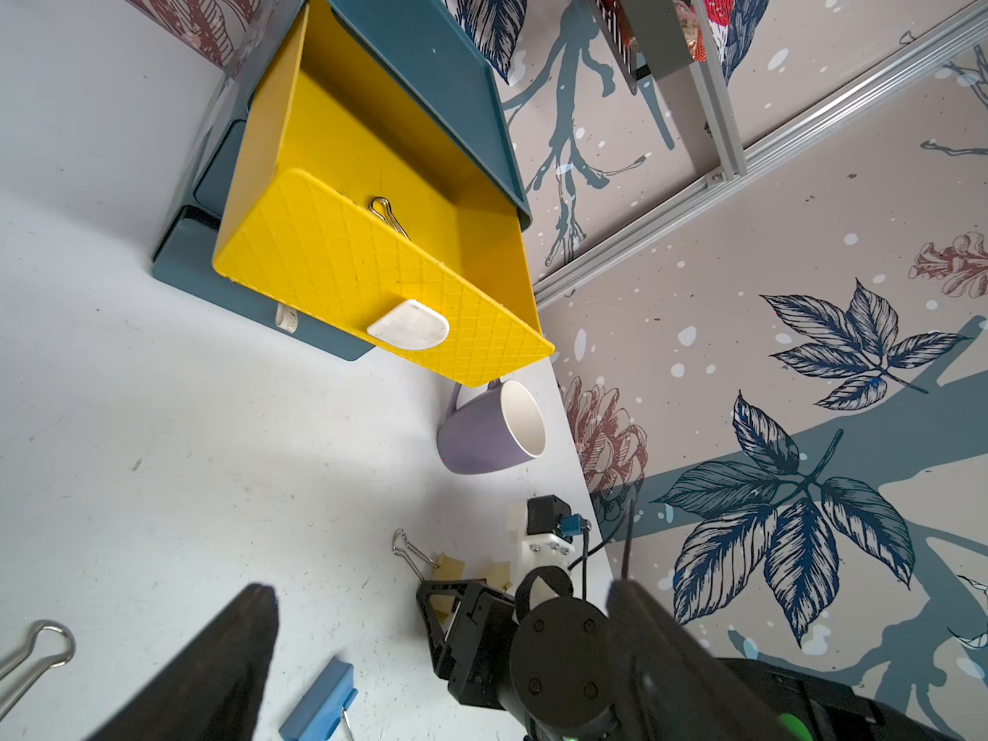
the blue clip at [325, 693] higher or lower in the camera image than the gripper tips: lower
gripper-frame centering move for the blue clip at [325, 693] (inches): 3.1 to the left / 8.7 down
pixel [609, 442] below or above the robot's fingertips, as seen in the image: above
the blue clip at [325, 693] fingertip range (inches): 9.9
